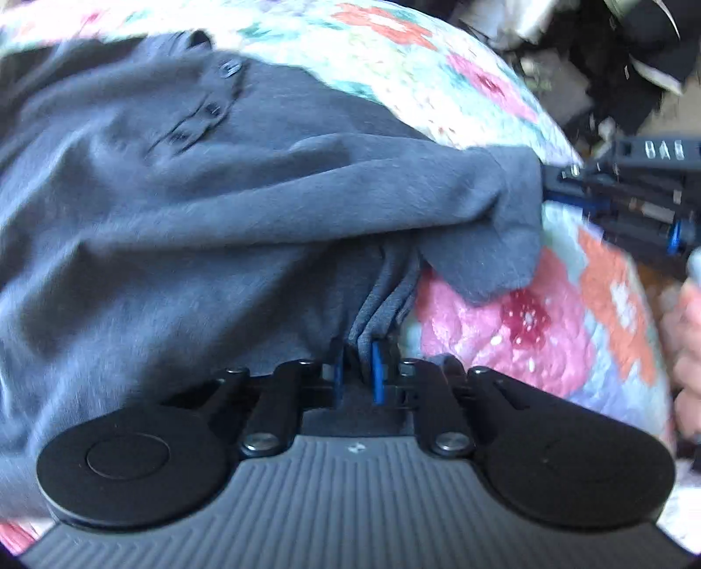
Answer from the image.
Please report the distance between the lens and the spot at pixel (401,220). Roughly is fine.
6 inches.
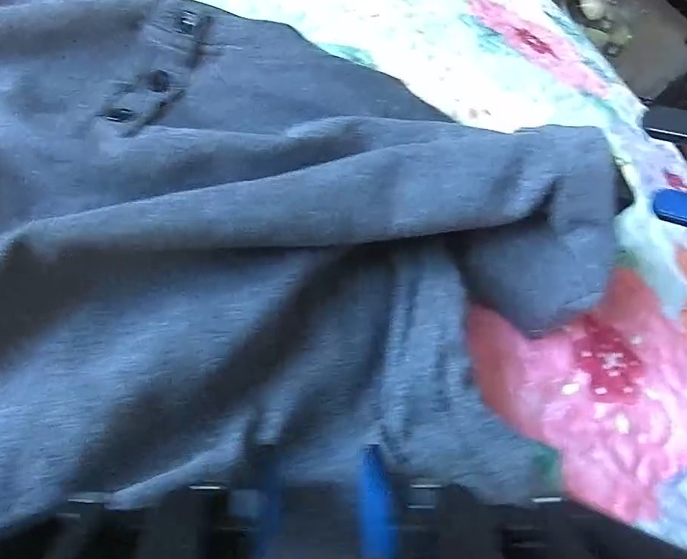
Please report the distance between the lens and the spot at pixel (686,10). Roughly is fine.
44 inches.
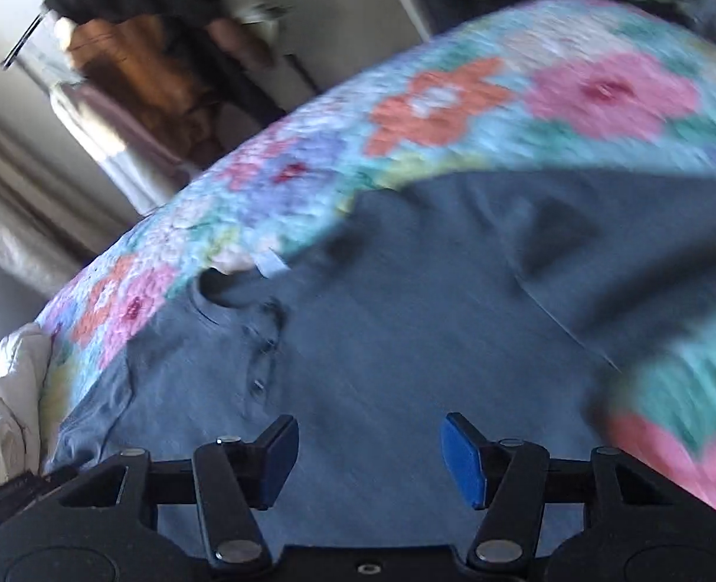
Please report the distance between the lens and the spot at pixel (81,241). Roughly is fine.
47 inches.
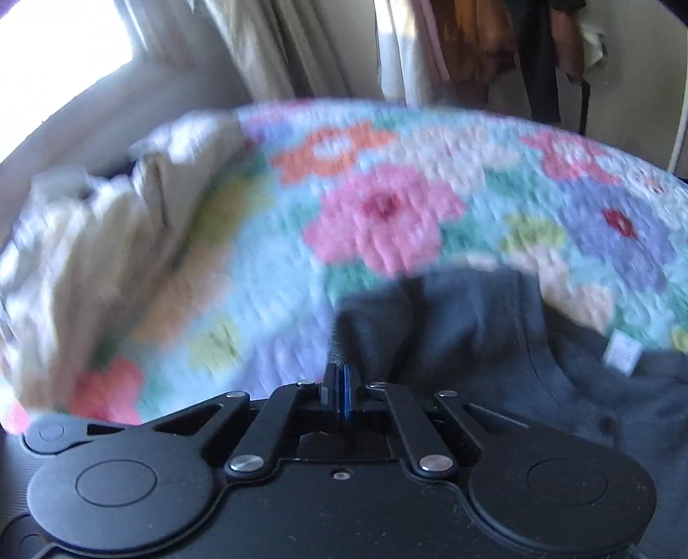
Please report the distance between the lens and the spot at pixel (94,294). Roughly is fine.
11 inches.
